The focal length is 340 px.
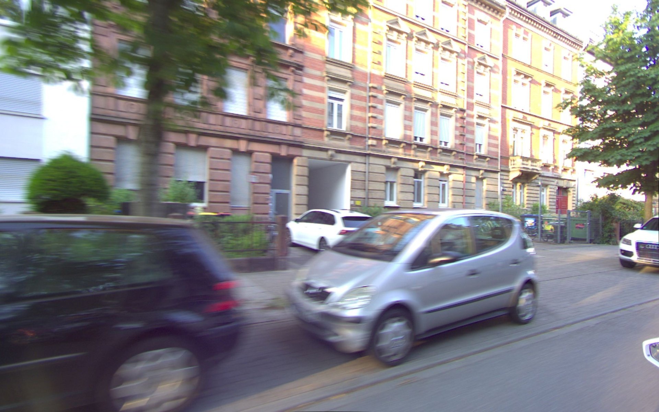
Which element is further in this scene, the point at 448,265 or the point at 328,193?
the point at 328,193

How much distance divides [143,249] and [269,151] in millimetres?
13256

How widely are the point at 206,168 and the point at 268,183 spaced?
2.74 metres

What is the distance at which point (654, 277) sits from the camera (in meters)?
8.73

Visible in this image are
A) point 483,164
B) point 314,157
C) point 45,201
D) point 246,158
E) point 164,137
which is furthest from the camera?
point 483,164

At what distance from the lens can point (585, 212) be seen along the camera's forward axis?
18150 mm

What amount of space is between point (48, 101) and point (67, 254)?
1150 cm

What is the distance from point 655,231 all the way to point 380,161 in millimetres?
11503

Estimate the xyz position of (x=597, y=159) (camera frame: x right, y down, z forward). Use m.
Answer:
(12.41, -2.19, 15.84)

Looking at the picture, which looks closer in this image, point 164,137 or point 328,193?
point 164,137

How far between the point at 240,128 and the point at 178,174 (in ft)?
10.5

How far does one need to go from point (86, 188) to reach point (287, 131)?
32.0ft

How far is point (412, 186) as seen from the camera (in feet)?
66.7

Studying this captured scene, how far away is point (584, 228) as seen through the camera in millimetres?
18112

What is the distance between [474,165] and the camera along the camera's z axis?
74.6 ft

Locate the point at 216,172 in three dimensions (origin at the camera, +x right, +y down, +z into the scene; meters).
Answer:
(-4.89, -1.46, 14.24)

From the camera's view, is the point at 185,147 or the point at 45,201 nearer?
the point at 45,201

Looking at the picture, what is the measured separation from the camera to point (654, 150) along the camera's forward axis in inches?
452

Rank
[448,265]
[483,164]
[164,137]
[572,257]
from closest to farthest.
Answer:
1. [448,265]
2. [164,137]
3. [572,257]
4. [483,164]

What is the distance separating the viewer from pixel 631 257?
9.91m

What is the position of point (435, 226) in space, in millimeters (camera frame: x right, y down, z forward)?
(1232, 202, 4046)

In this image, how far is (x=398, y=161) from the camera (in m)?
19.3

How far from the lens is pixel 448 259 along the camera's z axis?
3.82 metres
